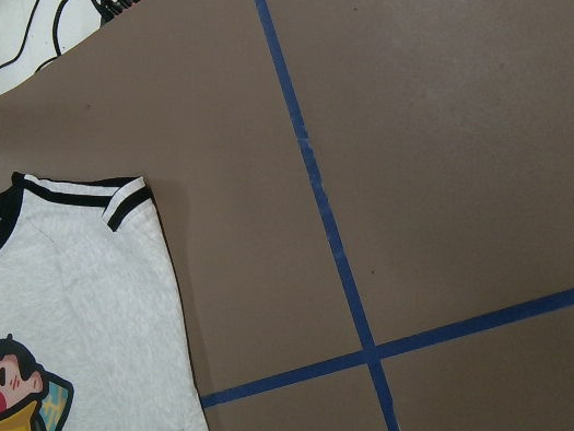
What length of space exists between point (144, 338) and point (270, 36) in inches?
11.59

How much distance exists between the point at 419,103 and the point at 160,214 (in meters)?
0.25

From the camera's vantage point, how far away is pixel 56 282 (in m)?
0.51

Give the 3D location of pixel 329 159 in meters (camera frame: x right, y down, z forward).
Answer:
(0.034, -0.046, 0.412)

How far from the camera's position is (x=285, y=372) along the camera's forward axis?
1.307ft

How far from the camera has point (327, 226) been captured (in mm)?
404

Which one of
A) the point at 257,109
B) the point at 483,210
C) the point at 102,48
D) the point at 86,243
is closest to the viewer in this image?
the point at 483,210

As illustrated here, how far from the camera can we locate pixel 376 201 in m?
0.39

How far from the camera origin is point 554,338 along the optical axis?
0.33 m

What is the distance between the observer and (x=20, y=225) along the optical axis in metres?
0.55

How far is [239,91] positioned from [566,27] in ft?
0.84

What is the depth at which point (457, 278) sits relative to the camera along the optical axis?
0.36m

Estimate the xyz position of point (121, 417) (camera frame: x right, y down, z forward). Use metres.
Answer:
(-0.151, 0.185, 0.453)

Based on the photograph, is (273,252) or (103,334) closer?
(273,252)

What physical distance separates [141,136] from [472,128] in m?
0.31

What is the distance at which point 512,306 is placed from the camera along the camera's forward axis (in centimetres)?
34.1

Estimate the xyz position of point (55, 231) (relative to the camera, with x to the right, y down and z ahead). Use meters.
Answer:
(-0.243, 0.017, 0.523)

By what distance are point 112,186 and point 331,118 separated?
0.23 meters

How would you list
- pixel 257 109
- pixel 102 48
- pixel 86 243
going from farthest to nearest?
pixel 102 48 → pixel 86 243 → pixel 257 109

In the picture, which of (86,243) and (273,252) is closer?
(273,252)

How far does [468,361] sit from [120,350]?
0.30 meters

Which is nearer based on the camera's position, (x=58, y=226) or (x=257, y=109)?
(x=257, y=109)

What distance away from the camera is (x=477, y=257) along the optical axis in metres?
0.35
